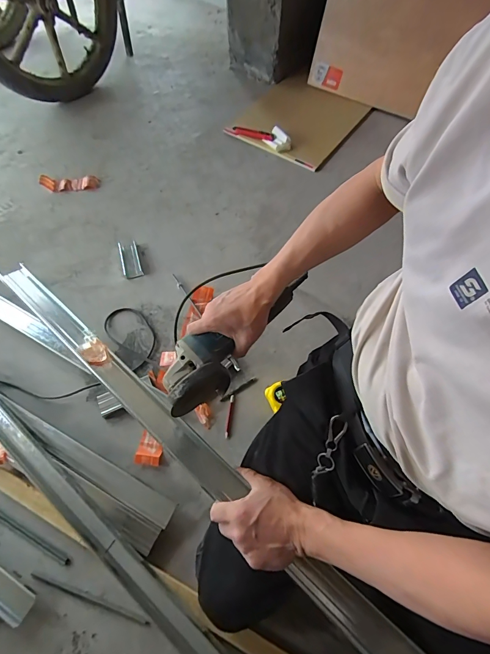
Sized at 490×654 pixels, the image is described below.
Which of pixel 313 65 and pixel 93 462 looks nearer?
pixel 93 462

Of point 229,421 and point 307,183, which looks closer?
point 229,421

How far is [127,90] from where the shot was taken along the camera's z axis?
137.5cm

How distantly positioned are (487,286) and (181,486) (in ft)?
2.116

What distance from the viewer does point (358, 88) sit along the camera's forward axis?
1.311m

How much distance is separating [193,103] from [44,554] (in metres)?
1.475

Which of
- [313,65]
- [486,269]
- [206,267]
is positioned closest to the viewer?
[486,269]

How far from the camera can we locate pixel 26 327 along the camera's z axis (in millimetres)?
850

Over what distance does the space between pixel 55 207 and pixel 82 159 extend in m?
0.213

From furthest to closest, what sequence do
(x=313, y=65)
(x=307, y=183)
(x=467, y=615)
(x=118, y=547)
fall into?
(x=313, y=65)
(x=307, y=183)
(x=118, y=547)
(x=467, y=615)

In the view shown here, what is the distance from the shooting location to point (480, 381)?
0.913ft

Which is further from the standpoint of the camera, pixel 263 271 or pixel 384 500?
pixel 263 271

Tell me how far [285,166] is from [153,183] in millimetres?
438

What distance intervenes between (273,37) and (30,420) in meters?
1.496

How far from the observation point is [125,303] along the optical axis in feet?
2.982

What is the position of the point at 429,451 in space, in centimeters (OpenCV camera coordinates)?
(17.6, 11.9, 33.5)

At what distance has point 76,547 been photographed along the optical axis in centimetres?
64.4

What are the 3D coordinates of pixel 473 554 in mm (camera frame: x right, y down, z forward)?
(218, 217, 336)

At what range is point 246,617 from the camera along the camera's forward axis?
532 millimetres

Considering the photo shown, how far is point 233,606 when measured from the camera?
1.740 ft

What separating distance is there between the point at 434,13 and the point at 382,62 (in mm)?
182

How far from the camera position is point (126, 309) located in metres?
0.901

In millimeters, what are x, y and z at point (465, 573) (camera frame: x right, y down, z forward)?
(200, 223, 318)
